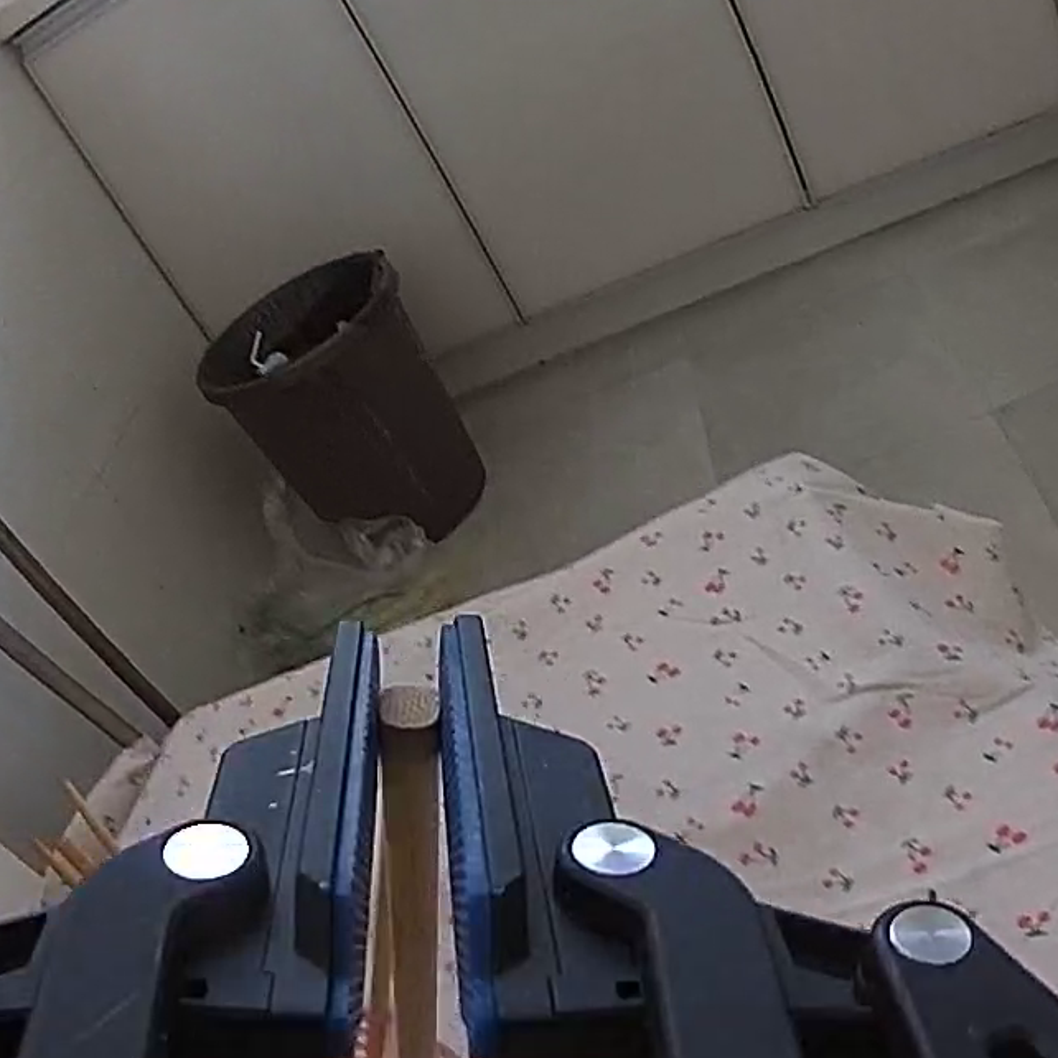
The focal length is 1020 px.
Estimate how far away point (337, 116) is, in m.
1.188
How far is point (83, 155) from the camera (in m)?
1.246
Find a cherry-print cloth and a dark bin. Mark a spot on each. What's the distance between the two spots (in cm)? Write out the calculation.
Cherry-print cloth: pixel (808, 681), depth ~ 47.3 cm
Dark bin: pixel (360, 427), depth ~ 110.5 cm
Offset in the image plane ~ 28.0 cm
Depth offset = 110.5 - 47.3 = 63.2 cm
Distance = sqrt(offset in the image plane**2 + depth offset**2) = sqrt(28.0**2 + 63.2**2) = 69.1 cm
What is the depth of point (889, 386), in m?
1.007
